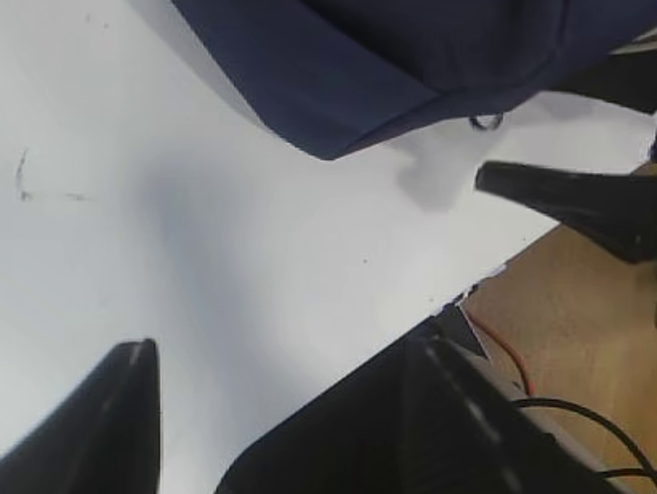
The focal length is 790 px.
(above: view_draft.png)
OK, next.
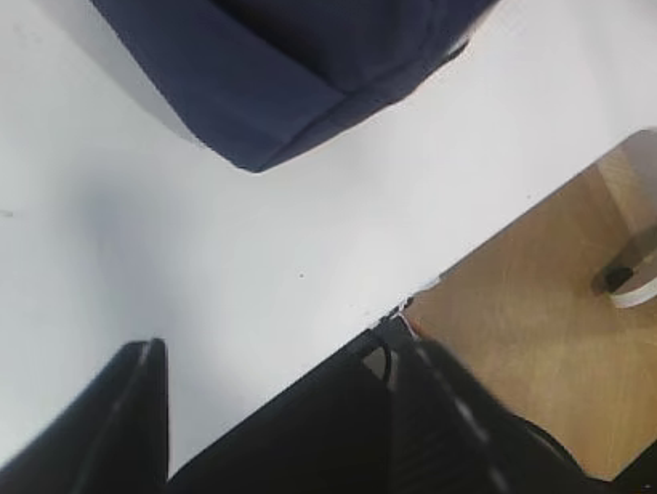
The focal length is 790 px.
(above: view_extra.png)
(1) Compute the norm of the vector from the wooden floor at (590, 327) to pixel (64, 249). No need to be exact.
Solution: Straight line: 1224 millimeters.
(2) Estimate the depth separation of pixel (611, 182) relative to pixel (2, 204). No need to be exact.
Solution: Pixel (611, 182) sits 1080 millimeters further back.
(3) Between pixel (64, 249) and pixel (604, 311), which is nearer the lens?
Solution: I'd say pixel (64, 249).
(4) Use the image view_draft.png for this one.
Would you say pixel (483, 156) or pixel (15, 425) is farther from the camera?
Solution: Pixel (483, 156) is further away.
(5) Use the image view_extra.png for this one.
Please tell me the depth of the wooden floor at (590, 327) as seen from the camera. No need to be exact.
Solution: Estimated at 1415 millimeters.
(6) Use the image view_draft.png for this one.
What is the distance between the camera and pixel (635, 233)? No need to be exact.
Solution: 261 millimeters from the camera.
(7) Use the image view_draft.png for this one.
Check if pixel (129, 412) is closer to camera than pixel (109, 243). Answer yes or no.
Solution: Yes
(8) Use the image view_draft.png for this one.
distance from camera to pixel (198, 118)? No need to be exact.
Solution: Looks like 351 millimeters.
